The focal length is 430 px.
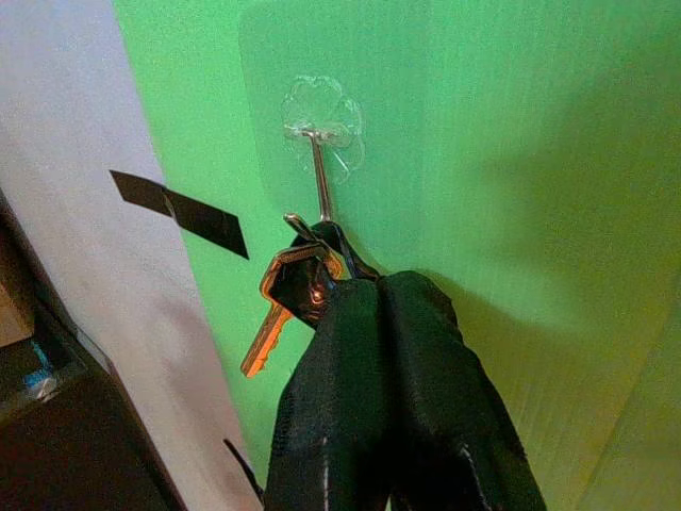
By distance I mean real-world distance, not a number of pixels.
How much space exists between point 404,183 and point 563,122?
1.35 inches

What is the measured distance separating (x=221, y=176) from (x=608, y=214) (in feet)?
0.372

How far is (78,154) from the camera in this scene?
239 mm

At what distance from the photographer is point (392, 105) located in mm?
88

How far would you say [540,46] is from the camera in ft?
0.217

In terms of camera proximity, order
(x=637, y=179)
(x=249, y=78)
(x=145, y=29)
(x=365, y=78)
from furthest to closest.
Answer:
(x=145, y=29) → (x=249, y=78) → (x=365, y=78) → (x=637, y=179)

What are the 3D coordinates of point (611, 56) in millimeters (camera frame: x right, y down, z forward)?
(39, -28, 61)

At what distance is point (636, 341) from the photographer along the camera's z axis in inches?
3.03

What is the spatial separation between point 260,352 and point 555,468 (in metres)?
0.088

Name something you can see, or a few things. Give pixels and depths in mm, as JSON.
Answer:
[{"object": "keys", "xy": [289, 290], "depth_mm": 118}, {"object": "hook", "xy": [321, 183], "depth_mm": 111}]

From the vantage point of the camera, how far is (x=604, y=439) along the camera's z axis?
0.092m

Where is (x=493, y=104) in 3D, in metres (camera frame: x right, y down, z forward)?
(0.027, -0.025, 0.074)

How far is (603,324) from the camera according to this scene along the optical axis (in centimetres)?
7.9

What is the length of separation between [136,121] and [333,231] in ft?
0.356

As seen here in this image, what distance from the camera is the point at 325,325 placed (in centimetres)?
8.0

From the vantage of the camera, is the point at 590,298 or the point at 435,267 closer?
the point at 590,298

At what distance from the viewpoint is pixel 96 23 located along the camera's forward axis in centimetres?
15.4

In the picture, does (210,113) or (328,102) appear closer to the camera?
(328,102)
